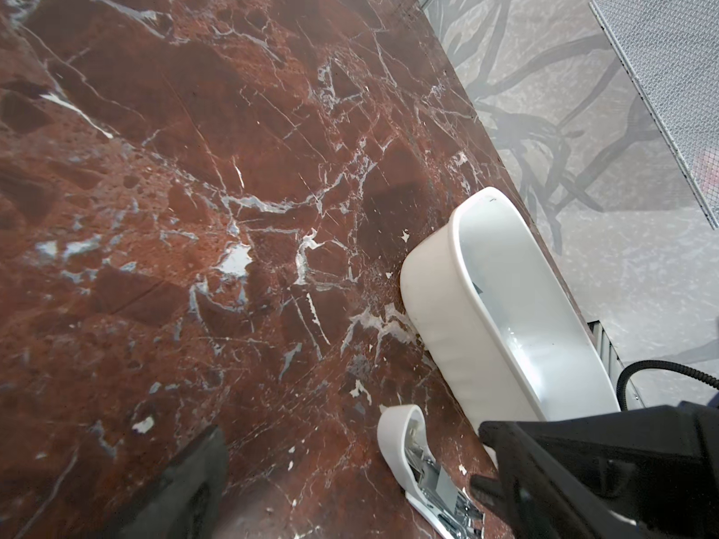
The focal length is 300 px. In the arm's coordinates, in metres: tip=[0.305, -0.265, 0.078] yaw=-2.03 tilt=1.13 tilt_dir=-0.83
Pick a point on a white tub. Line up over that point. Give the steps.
White tub: at (474, 343)
Spot straight below the gripper: (265, 449)
Gap right in the picture ≈ 0.113 m
Gap up in the picture ≈ 0.057 m
Picture right, in the arm's axes = (cos(yaw), sin(yaw)) = (cos(-2.03), sin(-2.03)) = (-0.443, -0.896)
Picture up, in the arm's axes = (-sin(yaw), cos(yaw)) = (0.896, -0.443)
Move = gap right × picture right + gap up × picture up = 0.113 × (-0.443, -0.896) + 0.057 × (0.896, -0.443) = (0.001, -0.126) m
Goal = tip + move = (0.305, -0.265) + (0.001, -0.126) = (0.306, -0.391) m
Distance to move = √(0.001² + (-0.126)²) = 0.126 m
Lined up before moving (within 0.02 m)? 0.126 ≥ 0.02, so no
